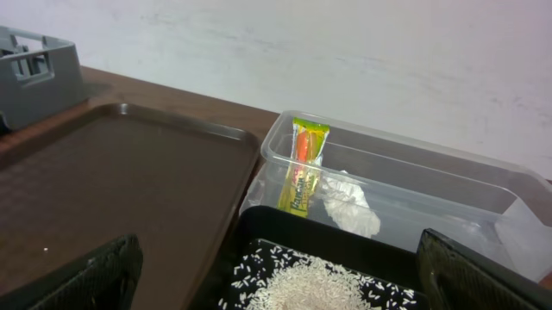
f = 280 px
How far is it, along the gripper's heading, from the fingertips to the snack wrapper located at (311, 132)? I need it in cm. Something like 25.8 cm.
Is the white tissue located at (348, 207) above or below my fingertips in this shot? In the shot, the white tissue located at (348, 207) is above the fingertips.
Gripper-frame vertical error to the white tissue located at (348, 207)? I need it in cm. The gripper should go 12.3 cm down.
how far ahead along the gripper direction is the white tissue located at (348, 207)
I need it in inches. Still 7.9 in.
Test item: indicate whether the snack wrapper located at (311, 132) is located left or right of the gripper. The snack wrapper located at (311, 132)? right.
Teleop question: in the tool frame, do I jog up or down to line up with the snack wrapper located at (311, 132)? It's down in the gripper's frame.
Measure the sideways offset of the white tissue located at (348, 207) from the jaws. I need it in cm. 8.6 cm to the right or so.
